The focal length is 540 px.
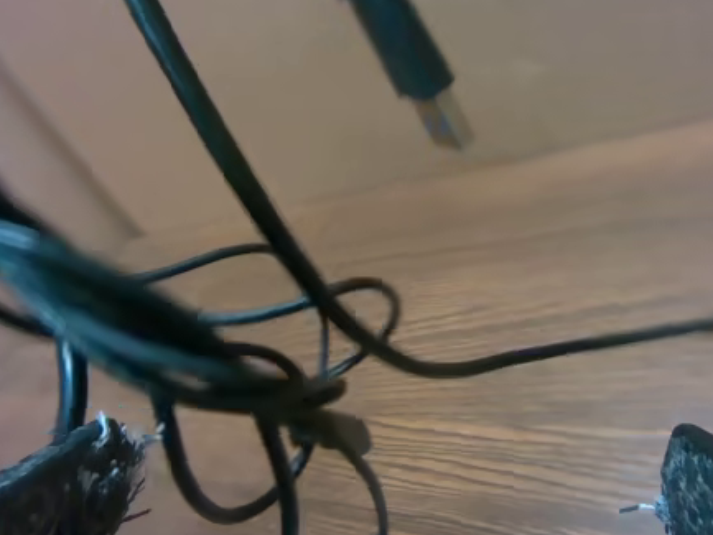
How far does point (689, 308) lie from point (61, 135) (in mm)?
1011

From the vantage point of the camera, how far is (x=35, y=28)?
2.715 feet

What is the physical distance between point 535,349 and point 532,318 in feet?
0.12

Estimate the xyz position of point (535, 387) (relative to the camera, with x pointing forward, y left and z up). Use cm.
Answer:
(38.7, -13.3, -8.9)

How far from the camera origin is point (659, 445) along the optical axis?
31.3 cm

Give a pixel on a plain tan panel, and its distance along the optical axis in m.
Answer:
(624, 43), 0.513 m

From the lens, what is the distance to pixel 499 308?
465mm

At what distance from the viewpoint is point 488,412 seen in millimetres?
392

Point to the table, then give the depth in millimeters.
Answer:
(672, 208), 454 millimeters

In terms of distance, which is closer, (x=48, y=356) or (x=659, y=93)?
(x=659, y=93)

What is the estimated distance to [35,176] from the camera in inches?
38.89

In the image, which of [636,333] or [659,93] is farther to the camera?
[659,93]

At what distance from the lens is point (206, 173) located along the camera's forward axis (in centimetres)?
89.6

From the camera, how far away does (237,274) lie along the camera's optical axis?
2.508 ft

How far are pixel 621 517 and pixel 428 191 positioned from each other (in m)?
0.46

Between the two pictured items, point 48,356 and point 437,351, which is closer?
point 437,351

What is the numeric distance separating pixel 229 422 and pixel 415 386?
0.638ft

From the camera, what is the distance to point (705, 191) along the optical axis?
1.473 ft

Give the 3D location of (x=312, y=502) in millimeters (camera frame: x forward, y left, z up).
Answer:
(410, 32, -177)
